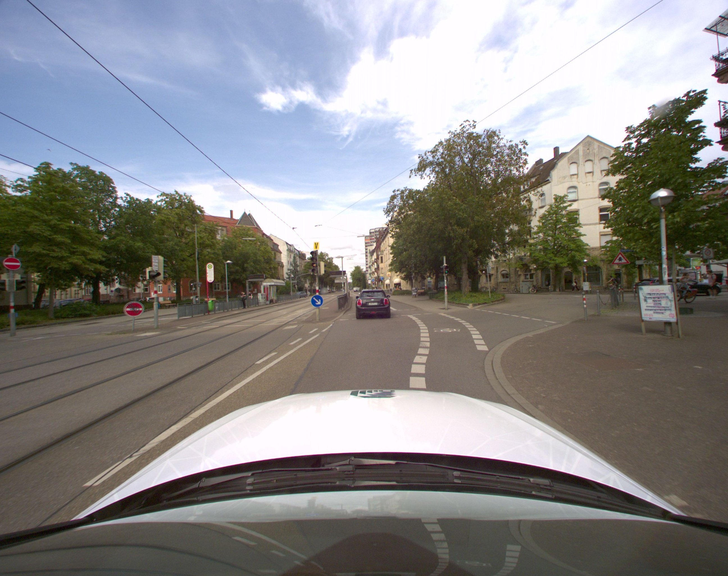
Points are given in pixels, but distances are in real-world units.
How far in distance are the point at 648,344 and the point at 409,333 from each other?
18.2 feet

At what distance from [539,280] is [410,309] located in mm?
31696

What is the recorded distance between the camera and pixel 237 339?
8929 millimetres

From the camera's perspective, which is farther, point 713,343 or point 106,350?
point 106,350

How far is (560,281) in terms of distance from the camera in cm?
3348

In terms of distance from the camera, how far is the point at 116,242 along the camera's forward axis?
24447 mm

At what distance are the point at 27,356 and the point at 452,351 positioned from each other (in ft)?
38.5

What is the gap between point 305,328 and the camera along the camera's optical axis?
1073 cm

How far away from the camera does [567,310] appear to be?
13667mm

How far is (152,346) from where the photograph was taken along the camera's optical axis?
8.48m

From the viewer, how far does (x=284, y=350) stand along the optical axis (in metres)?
6.84

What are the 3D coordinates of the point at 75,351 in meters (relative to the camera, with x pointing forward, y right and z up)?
(8.14, -8.76, -1.91)

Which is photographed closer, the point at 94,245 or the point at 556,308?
the point at 556,308

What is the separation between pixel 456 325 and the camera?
33.4 feet

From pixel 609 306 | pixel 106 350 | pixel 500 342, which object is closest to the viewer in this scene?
pixel 500 342

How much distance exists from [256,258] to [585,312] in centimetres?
4486

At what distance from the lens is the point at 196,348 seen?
7947mm

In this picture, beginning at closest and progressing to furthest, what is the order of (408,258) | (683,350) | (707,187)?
(683,350) → (707,187) → (408,258)

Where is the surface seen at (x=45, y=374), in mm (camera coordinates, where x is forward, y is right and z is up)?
(5700, -6783, -1817)

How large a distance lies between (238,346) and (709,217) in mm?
16002

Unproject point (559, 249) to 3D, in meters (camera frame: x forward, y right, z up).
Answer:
(32.77, 22.93, 4.38)

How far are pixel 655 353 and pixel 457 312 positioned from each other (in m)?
9.19

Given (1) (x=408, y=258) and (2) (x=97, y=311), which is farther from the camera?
(1) (x=408, y=258)
